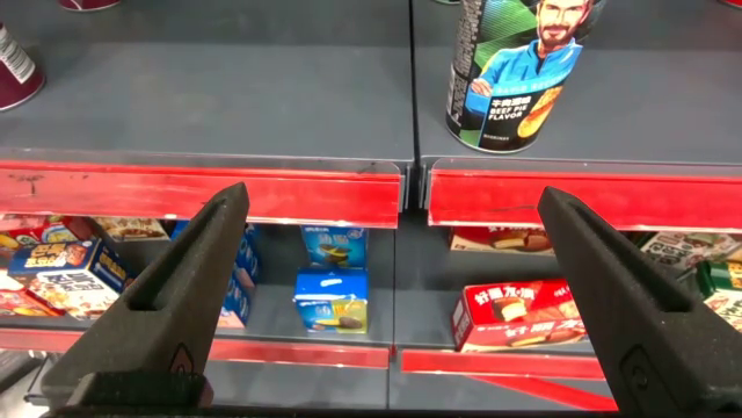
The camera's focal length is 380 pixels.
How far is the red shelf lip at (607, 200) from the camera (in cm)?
26.1
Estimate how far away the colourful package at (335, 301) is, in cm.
52.5
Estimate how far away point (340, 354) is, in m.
0.599
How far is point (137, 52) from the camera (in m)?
0.342
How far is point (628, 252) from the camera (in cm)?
9.0
